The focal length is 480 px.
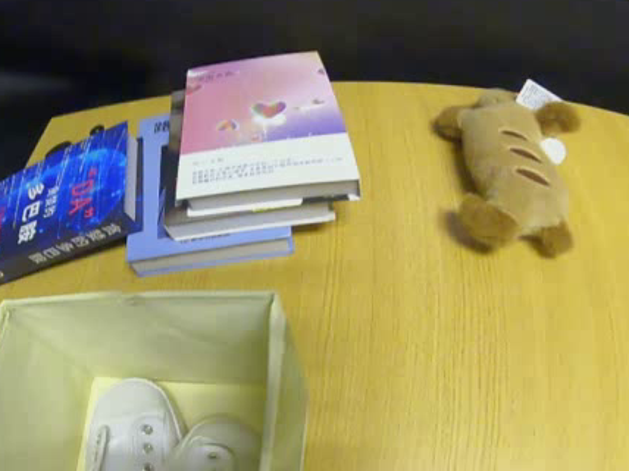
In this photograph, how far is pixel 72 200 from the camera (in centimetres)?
49.6

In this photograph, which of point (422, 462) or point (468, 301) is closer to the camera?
point (422, 462)

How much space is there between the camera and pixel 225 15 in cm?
63.7

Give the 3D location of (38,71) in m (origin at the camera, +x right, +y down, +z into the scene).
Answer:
(-0.432, -0.364, 0.709)

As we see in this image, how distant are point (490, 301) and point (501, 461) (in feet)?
0.534

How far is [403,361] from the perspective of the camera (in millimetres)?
404

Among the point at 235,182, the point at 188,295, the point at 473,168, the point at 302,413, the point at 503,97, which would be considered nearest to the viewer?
the point at 188,295

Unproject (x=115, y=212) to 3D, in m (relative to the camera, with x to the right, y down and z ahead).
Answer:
(-0.197, -0.033, 0.462)

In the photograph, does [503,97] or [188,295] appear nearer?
[188,295]

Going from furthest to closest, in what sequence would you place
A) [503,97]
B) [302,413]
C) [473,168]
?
[503,97] → [473,168] → [302,413]

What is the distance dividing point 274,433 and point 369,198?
356mm

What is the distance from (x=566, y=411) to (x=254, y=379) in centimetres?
28.1

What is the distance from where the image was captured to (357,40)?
66.5 centimetres

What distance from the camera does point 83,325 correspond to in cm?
29.9

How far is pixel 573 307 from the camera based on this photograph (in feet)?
1.384

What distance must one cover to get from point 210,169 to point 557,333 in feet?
1.183

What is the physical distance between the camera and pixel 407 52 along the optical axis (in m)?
0.673

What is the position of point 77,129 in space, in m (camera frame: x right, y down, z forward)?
(-0.377, -0.227, 0.739)

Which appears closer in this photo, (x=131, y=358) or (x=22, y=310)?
(x=22, y=310)

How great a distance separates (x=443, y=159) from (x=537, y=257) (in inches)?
6.62

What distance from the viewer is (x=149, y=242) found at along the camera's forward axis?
0.467 m

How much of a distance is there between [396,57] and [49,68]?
0.554 meters

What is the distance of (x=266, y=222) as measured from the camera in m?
0.458
